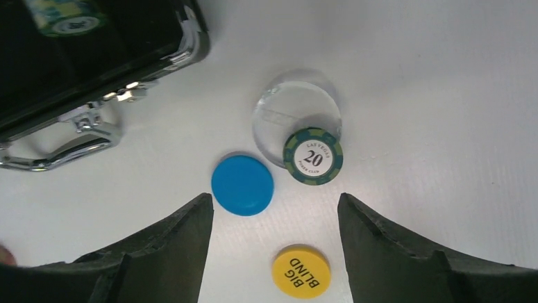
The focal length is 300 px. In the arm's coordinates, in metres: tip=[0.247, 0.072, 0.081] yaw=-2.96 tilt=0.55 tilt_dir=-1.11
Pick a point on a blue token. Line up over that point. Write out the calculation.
Blue token: at (242, 183)
Where the gripper would land: (291, 157)
Offset right in the picture ≈ -0.040 m
Offset up in the picture ≈ -0.028 m
Picture right, in the arm's axes = (cos(yaw), sin(yaw)) = (cos(-2.96), sin(-2.96)) = (-0.984, -0.181)
Picture up, in the arm's axes = (-sin(yaw), cos(yaw)) = (0.181, -0.984)
Move = offset right × picture right + offset up × picture up = -0.040 × (-0.984, -0.181) + (-0.028) × (0.181, -0.984) = (0.034, 0.035) m
Goal = tip + move = (0.247, 0.072) + (0.034, 0.035) = (0.281, 0.107) m
Distance to move = √(0.034² + 0.035²) = 0.049 m
Lined up before moving (within 0.02 m)? 0.049 ≥ 0.02, so no
